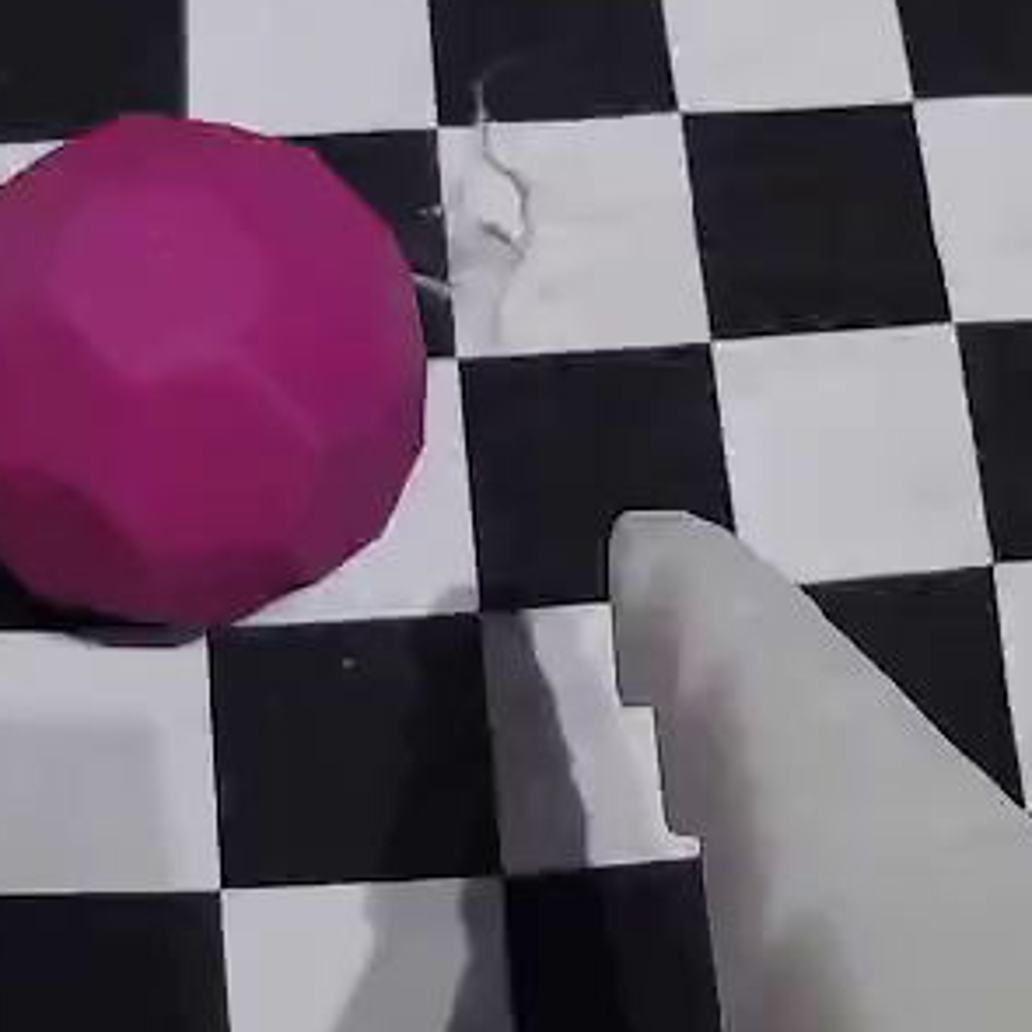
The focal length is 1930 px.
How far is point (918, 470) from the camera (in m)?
0.146
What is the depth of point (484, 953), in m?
0.129
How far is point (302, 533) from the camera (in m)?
0.118
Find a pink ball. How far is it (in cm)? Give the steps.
Pixel: (169, 344)
Endpoints: (171, 120), (171, 620)
Size in pixels = 620 - 120 = 500 px
True size ≈ 3.2 cm
Distance = focal length · true size / size in pixels = 1930 · 3.2 / 500 = 12.4 cm
